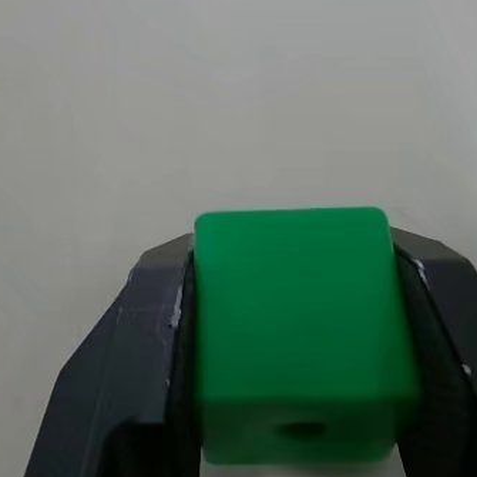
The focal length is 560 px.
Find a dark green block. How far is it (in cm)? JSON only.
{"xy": [299, 323], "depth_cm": 7.2}
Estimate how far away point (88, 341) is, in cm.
6.5
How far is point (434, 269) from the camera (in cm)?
7.2
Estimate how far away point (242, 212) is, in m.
0.084
